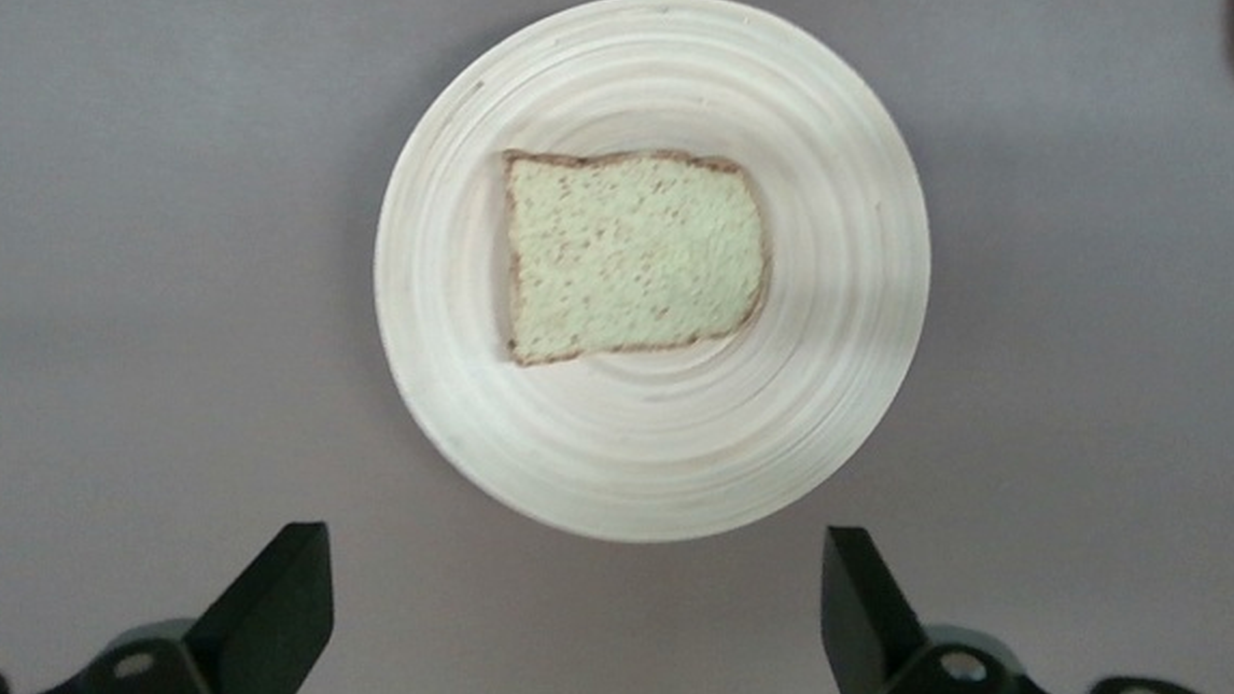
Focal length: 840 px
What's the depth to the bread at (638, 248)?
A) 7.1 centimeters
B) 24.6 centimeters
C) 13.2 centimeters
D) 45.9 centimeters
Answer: D) 45.9 centimeters
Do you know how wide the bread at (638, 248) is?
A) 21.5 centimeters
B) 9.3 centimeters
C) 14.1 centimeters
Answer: C) 14.1 centimeters
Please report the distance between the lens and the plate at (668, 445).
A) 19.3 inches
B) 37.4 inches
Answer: A) 19.3 inches
